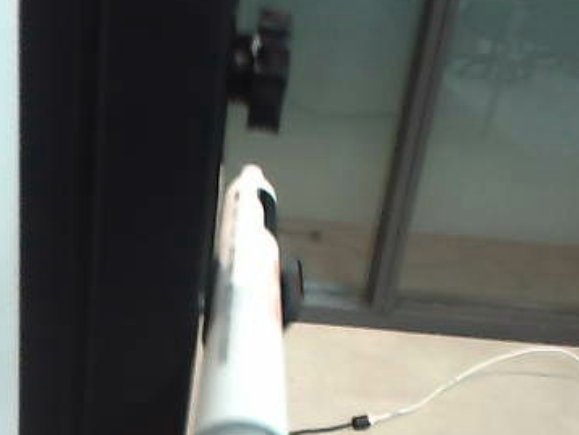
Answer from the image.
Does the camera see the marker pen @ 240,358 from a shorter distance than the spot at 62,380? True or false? true
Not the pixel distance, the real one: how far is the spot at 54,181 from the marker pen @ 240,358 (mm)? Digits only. 48
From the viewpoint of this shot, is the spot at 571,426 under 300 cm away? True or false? true
